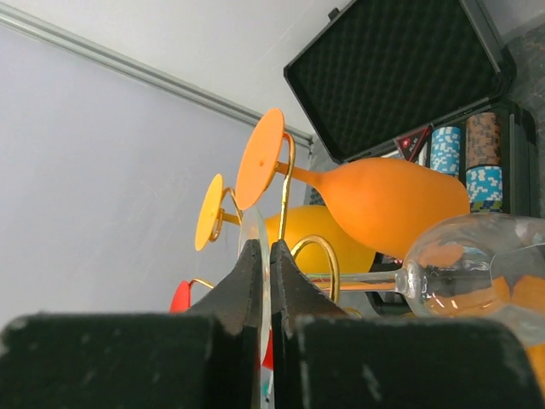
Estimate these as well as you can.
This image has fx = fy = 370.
- depth separation pixel (476, 31) to pixel (176, 272): 39.4cm
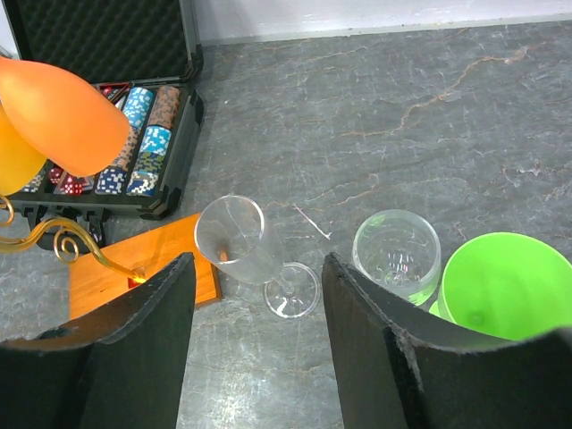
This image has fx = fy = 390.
- depth separation pixel (13, 361) to pixel (75, 123): 28.6cm
